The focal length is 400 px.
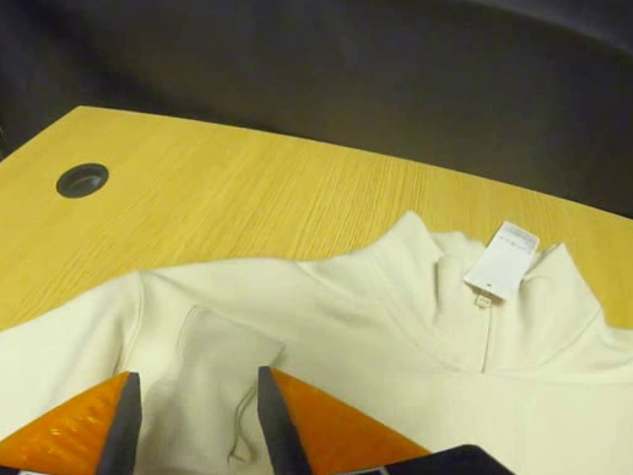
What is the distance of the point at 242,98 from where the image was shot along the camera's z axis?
403mm

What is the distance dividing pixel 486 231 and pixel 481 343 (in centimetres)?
12.8

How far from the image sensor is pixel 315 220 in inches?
12.71

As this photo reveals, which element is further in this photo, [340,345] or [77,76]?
[77,76]

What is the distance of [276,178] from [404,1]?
0.22 metres

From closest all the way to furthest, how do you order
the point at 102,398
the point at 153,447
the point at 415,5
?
the point at 102,398 < the point at 153,447 < the point at 415,5

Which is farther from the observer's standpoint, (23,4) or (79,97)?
(79,97)

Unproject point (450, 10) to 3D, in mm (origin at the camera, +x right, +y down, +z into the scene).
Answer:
(130, -205, 270)

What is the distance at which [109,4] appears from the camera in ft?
1.11

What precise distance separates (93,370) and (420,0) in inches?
15.36

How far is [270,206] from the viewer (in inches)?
12.99

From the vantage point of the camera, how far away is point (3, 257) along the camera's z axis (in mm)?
249

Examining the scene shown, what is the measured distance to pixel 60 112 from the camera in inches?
19.06

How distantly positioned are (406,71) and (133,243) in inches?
11.52

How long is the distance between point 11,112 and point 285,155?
1.555 ft

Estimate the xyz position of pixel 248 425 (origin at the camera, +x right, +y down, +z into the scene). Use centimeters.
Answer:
(-2.8, 11.2, 18.5)

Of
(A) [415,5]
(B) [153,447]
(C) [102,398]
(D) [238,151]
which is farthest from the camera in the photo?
(D) [238,151]

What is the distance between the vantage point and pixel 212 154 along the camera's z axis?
382 mm

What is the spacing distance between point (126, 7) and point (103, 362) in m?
0.42

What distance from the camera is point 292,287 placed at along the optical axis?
26.2 cm

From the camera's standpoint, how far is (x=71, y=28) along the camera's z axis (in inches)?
14.81

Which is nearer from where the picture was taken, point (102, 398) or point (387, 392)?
point (102, 398)

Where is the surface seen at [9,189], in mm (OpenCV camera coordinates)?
(-311, -53, 313)
